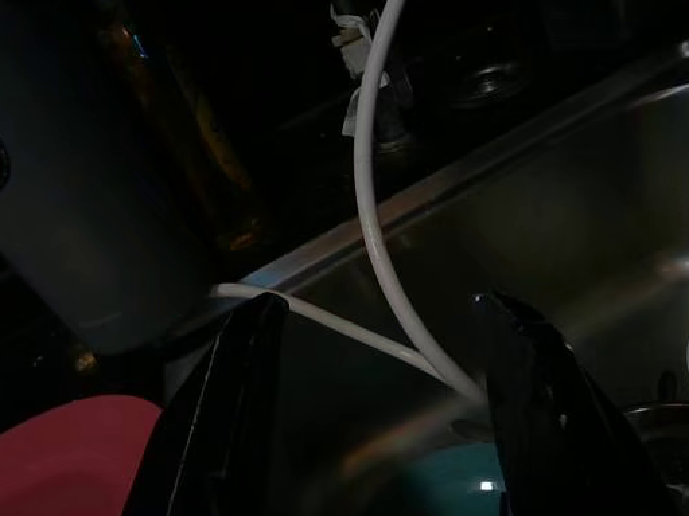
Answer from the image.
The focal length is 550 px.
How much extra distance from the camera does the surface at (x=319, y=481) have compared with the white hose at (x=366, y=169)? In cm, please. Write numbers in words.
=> Fourteen centimetres.
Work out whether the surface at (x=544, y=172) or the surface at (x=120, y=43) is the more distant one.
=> The surface at (x=544, y=172).
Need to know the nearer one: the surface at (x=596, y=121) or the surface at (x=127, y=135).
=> The surface at (x=127, y=135).
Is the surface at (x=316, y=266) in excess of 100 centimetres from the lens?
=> Nope.
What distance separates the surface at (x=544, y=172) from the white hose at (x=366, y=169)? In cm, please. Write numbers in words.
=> Twenty centimetres.
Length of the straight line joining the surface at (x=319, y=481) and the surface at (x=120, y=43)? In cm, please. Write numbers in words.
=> Thirty-six centimetres.
